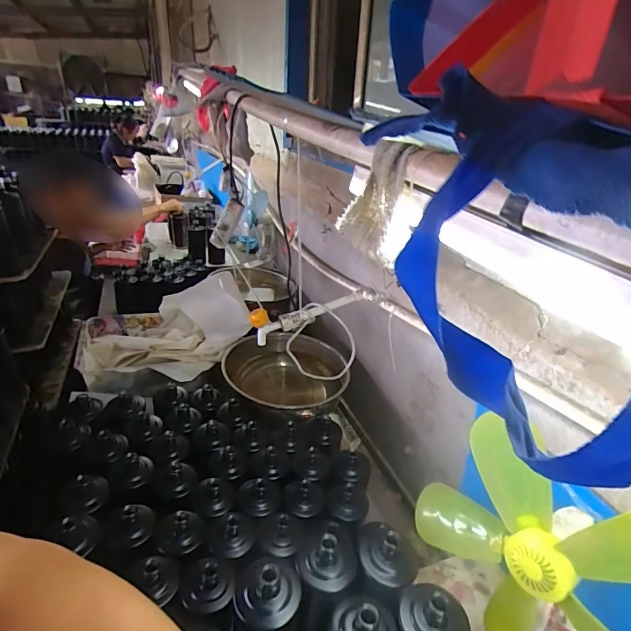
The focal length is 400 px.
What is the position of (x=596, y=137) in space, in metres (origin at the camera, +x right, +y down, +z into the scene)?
(0.102, -0.065, 0.145)

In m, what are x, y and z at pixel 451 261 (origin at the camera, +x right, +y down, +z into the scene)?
(0.263, -0.105, 0.771)

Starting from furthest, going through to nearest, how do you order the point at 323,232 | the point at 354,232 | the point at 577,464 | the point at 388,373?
the point at 323,232
the point at 388,373
the point at 354,232
the point at 577,464

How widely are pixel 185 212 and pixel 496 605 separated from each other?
1882 mm

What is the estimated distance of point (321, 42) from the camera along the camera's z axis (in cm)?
145.3

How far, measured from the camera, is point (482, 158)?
155 mm

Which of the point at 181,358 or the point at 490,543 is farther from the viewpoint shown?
the point at 181,358

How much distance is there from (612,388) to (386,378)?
59.1 cm

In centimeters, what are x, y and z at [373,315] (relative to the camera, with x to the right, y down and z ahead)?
(14.8, 0.1, 102.5)

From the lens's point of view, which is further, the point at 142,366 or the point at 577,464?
the point at 142,366

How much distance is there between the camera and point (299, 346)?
1146mm

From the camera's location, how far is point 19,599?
229 millimetres

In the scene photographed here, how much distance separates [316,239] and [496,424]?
95.7 centimetres

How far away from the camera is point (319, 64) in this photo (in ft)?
5.030

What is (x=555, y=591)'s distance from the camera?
414 mm

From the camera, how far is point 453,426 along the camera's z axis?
30.01 inches

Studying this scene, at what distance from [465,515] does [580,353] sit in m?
0.267

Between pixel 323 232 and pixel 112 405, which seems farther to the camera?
pixel 323 232

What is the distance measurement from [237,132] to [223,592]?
1.136 meters

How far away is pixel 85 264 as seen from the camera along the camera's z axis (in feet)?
6.009

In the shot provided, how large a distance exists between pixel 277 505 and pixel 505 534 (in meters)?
0.397

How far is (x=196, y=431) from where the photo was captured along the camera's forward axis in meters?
0.858

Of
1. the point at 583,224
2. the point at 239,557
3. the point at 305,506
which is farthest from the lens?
the point at 305,506
